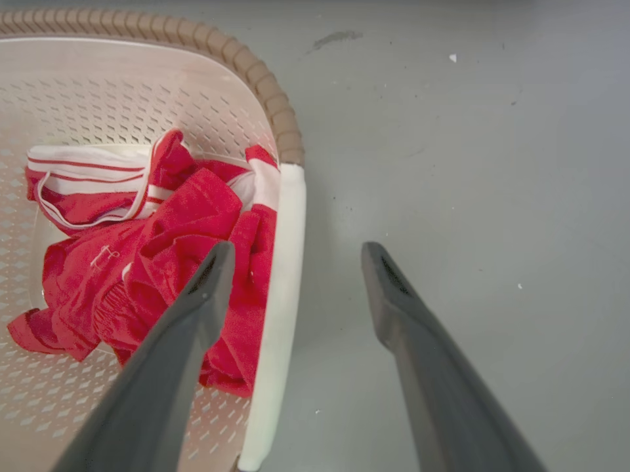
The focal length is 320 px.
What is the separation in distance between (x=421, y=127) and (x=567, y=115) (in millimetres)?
117

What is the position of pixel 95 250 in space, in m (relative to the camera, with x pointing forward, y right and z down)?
(0.245, -0.175, 0.012)

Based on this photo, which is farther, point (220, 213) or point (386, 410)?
point (386, 410)

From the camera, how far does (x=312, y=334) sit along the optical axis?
282 millimetres

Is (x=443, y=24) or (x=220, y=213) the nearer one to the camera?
(x=220, y=213)

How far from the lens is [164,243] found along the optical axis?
0.203 metres

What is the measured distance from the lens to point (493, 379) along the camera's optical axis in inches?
10.52

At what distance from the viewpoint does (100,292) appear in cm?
22.7

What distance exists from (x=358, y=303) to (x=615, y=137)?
0.816 ft

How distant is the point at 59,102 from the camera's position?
22.7cm

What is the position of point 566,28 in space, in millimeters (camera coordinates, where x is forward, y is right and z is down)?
(275, 210, -174)

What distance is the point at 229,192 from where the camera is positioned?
229 millimetres

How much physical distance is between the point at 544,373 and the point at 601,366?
4.5 cm

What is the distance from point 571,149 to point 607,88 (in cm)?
5.9

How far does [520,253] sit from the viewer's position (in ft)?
0.895

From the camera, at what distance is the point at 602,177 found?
27.1cm

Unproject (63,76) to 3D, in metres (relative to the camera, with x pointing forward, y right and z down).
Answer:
(0.198, -0.167, -0.106)

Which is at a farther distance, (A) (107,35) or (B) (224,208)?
(B) (224,208)

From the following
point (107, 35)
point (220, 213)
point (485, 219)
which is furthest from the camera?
point (485, 219)

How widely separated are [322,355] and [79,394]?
0.626ft

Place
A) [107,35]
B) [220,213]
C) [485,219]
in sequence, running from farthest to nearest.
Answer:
[485,219], [220,213], [107,35]

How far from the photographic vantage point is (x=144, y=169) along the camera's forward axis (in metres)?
0.271

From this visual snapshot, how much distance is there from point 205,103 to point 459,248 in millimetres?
223
